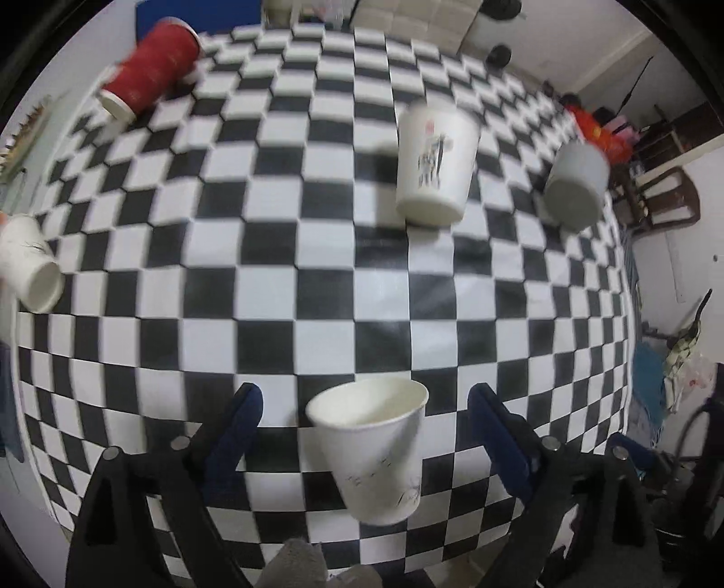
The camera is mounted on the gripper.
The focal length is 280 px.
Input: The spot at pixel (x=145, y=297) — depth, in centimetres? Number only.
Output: 18.0
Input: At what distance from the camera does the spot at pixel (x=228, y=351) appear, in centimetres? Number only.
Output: 19.4
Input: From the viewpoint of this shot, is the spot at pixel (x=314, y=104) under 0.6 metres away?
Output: Yes
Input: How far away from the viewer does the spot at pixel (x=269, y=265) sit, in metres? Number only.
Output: 0.210
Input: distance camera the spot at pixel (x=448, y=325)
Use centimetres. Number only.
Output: 24.2
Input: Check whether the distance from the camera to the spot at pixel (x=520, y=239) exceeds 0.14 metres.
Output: Yes
